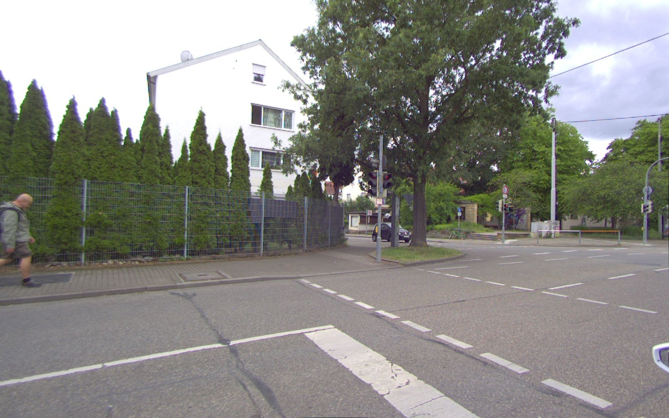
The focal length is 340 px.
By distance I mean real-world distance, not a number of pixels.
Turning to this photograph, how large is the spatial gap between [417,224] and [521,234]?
18.1 meters

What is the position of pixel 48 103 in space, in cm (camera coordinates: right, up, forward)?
(-753, 270, 894)

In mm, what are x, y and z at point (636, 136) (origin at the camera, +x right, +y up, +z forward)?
(32544, 7810, 37268)

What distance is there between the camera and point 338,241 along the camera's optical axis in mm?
17760

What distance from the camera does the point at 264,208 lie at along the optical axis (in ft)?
39.2

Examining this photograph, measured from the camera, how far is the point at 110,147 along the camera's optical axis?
30.1 ft

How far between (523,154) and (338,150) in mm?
35134

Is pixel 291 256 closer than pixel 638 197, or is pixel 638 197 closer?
pixel 291 256

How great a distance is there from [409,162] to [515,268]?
241 inches

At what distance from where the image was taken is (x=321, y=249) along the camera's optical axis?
46.3 feet

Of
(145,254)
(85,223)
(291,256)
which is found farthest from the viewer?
(291,256)

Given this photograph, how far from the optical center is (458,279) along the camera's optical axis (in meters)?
8.51

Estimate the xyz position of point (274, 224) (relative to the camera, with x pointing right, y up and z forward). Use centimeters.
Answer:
(-235, -46, 1287)

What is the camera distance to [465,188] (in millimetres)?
49074

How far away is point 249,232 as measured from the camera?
1183 cm

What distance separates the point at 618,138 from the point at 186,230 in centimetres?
4721

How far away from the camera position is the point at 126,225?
368 inches

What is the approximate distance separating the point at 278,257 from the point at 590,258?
39.1 feet

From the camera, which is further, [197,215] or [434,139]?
[434,139]

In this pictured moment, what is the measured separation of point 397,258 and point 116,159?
8787mm

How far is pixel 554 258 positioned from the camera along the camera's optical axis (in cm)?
1319

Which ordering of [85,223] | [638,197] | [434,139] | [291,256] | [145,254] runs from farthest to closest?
1. [638,197]
2. [434,139]
3. [291,256]
4. [145,254]
5. [85,223]

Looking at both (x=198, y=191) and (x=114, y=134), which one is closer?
(x=114, y=134)
